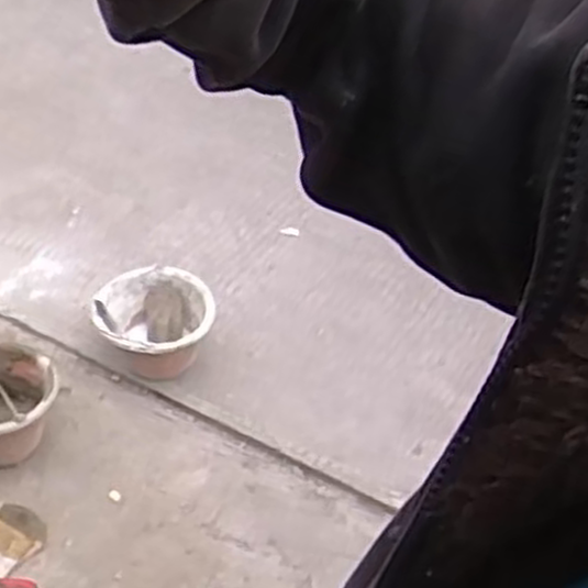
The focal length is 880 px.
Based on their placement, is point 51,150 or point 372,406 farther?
point 51,150

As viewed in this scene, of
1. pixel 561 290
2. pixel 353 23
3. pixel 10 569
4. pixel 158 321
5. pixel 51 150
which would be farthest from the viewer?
pixel 51 150

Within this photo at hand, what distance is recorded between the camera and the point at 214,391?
1782 mm

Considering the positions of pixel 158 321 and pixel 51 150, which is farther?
pixel 51 150

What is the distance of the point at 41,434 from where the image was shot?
1653 millimetres

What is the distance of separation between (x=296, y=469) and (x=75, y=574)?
44.9cm

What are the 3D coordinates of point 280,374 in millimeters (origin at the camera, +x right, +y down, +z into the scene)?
(-28, 166, 1814)

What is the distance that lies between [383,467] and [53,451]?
2.084 feet

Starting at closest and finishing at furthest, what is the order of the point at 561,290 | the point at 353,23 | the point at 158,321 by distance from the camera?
the point at 561,290
the point at 353,23
the point at 158,321

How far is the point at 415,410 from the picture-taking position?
1740 mm

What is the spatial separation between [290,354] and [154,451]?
35.4cm

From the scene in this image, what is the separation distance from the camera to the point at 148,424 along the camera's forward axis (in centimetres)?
170.3

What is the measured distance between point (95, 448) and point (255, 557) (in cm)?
37.8

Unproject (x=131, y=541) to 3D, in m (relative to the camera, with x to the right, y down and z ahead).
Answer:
(-0.288, 0.438, 1.527)

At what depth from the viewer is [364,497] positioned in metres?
1.644

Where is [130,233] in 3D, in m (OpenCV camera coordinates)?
(-0.389, -0.142, 2.082)

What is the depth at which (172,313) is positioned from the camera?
5.886 feet

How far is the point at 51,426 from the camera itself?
5.488ft

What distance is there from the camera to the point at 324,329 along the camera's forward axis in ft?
5.919

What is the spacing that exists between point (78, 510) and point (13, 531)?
0.120m

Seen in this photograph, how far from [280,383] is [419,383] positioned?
28.0cm

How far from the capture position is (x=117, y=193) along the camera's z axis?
2051mm

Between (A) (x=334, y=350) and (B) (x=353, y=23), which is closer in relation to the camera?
(B) (x=353, y=23)
